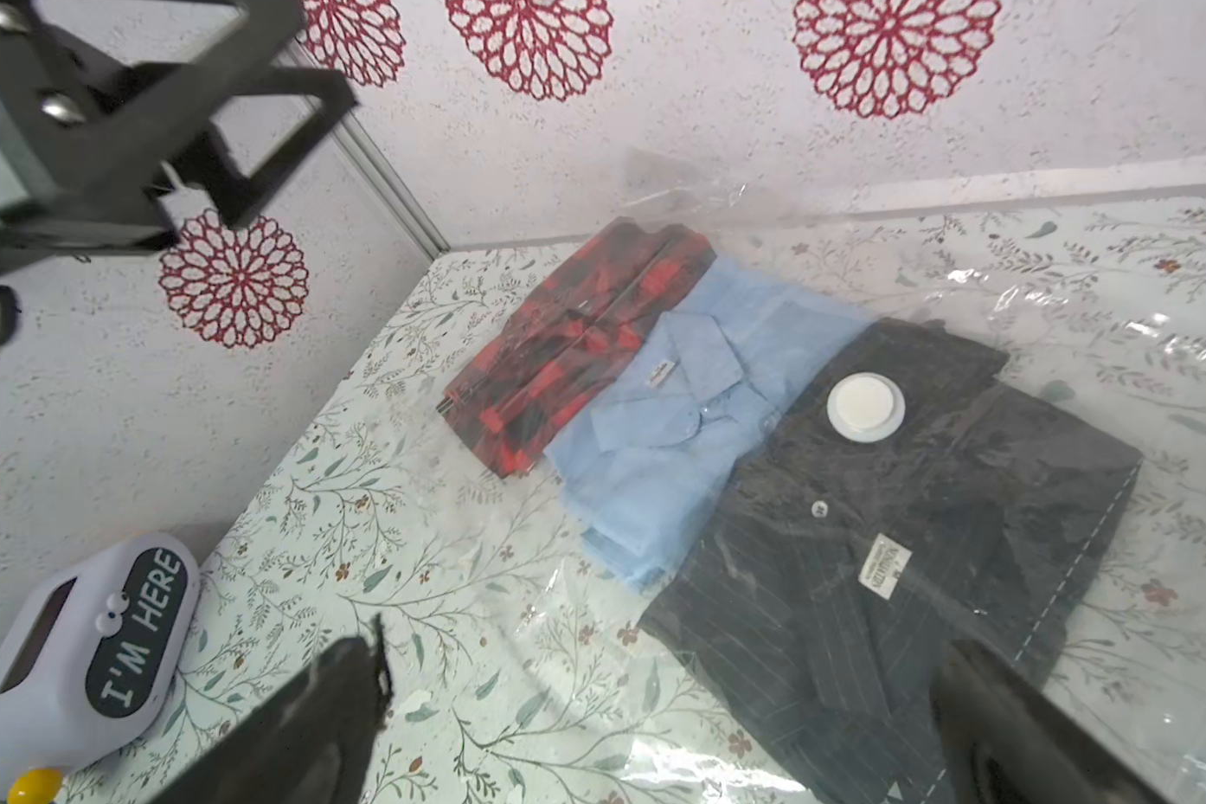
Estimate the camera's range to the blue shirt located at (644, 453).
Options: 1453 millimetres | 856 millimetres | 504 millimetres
504 millimetres
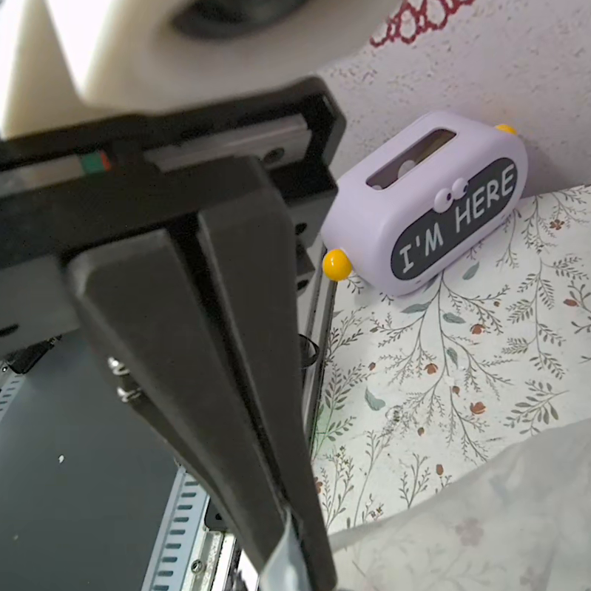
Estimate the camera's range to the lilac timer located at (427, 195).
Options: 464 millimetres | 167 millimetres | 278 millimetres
464 millimetres
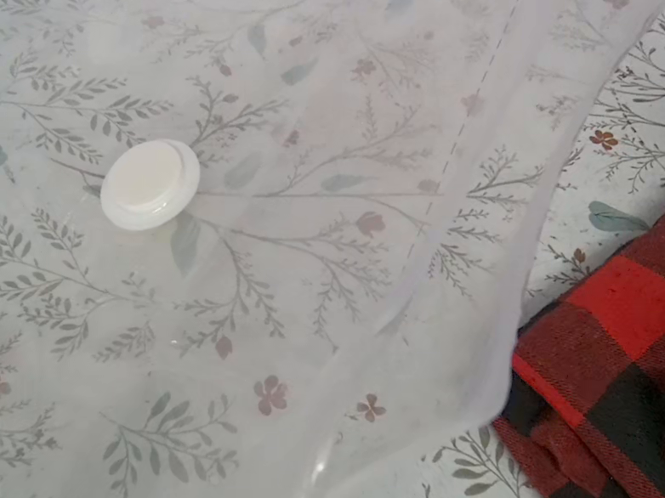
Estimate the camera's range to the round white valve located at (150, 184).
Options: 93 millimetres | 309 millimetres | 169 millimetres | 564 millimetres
309 millimetres
